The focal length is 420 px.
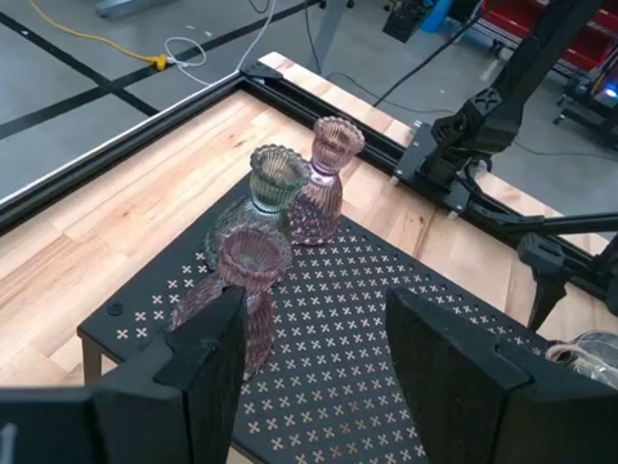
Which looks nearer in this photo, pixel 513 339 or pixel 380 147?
pixel 513 339

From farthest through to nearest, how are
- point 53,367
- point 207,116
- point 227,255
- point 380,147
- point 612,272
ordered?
point 380,147
point 207,116
point 612,272
point 53,367
point 227,255

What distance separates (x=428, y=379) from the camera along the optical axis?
84 millimetres

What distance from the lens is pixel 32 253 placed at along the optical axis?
1.313 feet

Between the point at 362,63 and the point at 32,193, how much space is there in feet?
9.978

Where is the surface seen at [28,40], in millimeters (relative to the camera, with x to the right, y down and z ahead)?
(-1435, -981, 2032)

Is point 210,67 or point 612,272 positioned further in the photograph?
point 210,67

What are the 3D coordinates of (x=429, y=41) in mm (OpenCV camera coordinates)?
(1114, -1770, 3961)

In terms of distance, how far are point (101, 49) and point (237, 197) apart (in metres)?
2.345

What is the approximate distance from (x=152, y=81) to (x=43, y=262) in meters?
2.028

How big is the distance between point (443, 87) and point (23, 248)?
11.216 feet

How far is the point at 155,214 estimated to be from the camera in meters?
0.486

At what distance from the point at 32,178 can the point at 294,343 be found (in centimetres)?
160.4

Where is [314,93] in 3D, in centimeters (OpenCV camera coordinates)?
(1.0, -26.5, 80.2)

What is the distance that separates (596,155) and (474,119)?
146.42 inches

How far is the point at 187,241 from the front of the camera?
0.307 meters

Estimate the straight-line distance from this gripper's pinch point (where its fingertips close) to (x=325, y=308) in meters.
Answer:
0.205

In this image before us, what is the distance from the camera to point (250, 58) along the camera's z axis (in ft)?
8.820

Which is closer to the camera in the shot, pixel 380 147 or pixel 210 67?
pixel 380 147

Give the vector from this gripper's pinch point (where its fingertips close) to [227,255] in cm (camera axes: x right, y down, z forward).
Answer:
(-4.3, -0.8, 9.2)

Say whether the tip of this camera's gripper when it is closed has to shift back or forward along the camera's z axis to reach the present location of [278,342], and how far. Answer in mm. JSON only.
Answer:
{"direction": "forward", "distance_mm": 171}

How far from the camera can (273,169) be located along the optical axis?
0.834ft

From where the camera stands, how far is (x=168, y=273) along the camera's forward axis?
28.3cm

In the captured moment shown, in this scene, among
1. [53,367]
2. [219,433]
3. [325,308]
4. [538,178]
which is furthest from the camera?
[538,178]

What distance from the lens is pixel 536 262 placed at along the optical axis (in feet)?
1.358

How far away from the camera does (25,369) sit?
33.2 cm

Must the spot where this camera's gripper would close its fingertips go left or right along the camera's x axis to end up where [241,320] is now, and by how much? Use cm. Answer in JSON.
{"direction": "left", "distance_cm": 1.8}
